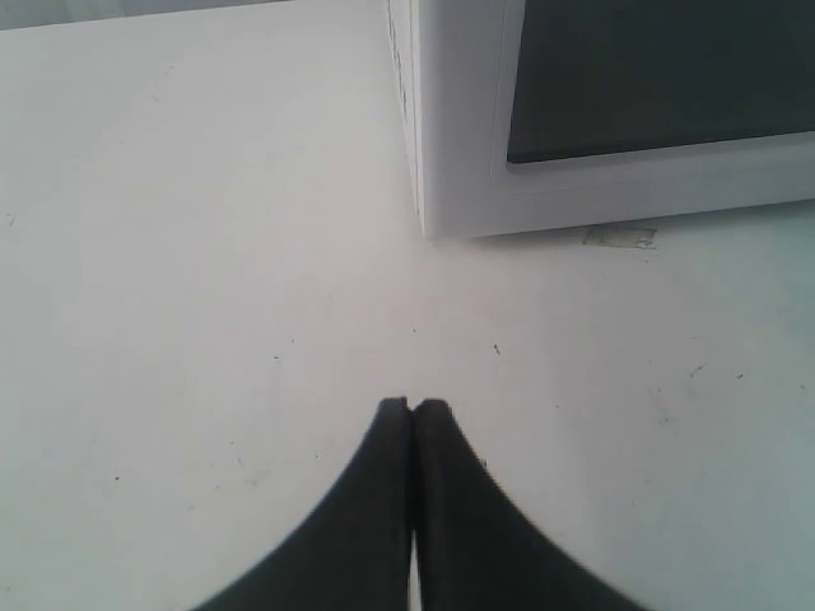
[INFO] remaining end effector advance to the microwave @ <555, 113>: 11.0 inches
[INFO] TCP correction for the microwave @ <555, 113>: Right 3.4 inches, up 1.3 inches
